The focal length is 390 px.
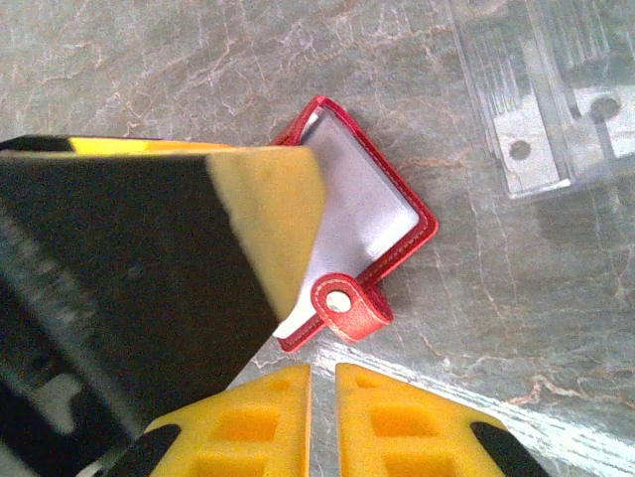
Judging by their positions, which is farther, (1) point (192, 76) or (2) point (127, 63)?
(2) point (127, 63)

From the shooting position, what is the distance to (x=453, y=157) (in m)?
0.156

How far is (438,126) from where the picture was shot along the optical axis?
15.9cm

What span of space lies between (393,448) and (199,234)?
0.046 metres

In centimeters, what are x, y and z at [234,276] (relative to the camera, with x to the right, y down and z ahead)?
(-1.6, 0.8, 7.1)

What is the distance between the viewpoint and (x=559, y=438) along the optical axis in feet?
0.458

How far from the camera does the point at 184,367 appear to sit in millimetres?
68

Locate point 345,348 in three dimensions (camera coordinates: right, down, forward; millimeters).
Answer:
(12, 54, 187)

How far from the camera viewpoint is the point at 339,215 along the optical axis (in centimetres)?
17.8

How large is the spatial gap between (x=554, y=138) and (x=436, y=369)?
0.101m

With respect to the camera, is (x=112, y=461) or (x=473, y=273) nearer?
(x=112, y=461)

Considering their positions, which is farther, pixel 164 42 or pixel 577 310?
pixel 164 42

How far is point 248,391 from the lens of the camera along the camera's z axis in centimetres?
7.6

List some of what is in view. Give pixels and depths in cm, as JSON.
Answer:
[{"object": "card holder", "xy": [372, 209], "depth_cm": 17.0}]

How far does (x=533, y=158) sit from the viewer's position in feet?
0.462

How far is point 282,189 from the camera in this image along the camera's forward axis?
0.081 metres

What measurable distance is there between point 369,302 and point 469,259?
0.143 ft

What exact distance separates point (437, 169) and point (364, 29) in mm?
74
